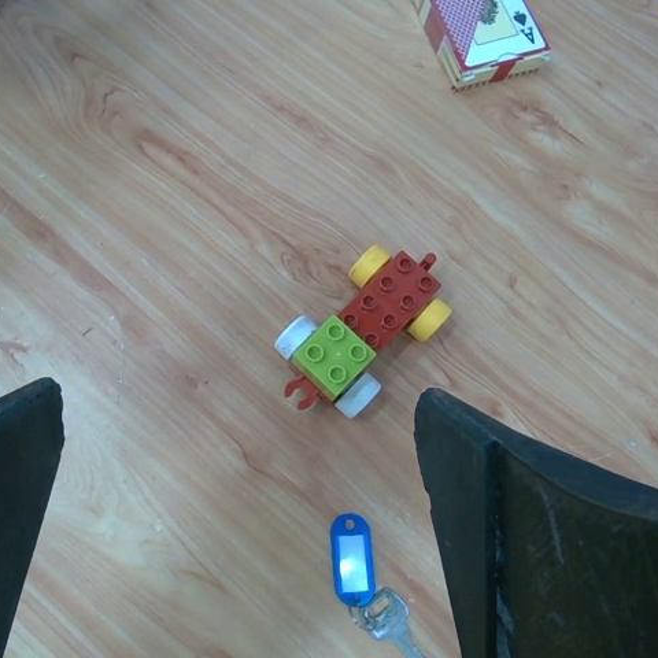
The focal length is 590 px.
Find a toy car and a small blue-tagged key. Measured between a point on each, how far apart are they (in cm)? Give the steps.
Toy car: pixel (329, 350), depth ≈ 31.2 cm
Small blue-tagged key: pixel (354, 576), depth ≈ 32.2 cm
Difference across the image ≈ 12.6 cm
Depth difference = 32.2 − 31.2 = 1.0 cm
Distance = √(difference across the image² + depth difference²) = √(12.6² + 1.0²) = 12.6 cm
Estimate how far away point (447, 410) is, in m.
0.12
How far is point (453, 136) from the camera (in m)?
0.40
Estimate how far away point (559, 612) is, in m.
0.08
